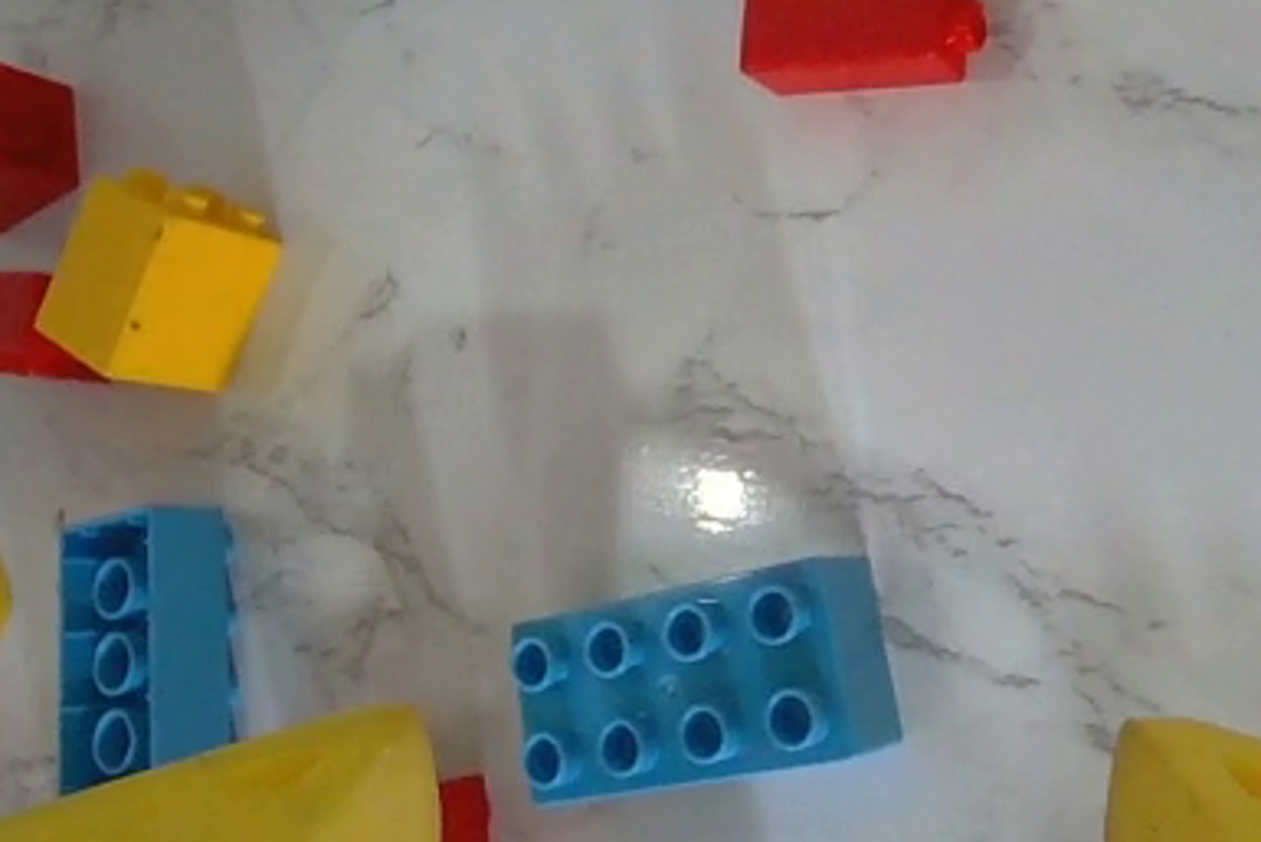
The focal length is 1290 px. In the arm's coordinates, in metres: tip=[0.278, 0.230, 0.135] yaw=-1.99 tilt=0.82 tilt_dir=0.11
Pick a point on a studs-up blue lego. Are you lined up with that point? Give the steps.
Studs-up blue lego: pixel (702, 676)
Where the gripper would land if lowered vertically: (1155, 694)
Gap right in the image ~ -0.069 m
Gap up in the image ~ 0.002 m
Image right, in the arm's axes = (cos(yaw), sin(yaw)) = (cos(-1.99), sin(-1.99)) = (-0.407, -0.913)
Image up, in the arm's axes = (-sin(yaw), cos(yaw)) = (0.913, -0.407)
Move = gap right * image right + gap up * image up = -0.069 * (-0.407, -0.913) + 0.002 * (0.913, -0.407) = (0.030, 0.062) m
Target = tip + move = (0.278, 0.230) + (0.030, 0.062) = (0.308, 0.292) m
Distance to move = sqrt(0.030**2 + 0.062**2) = 0.069 m
Lined up (within 0.02 m)? 0.069 >= 0.02, so no
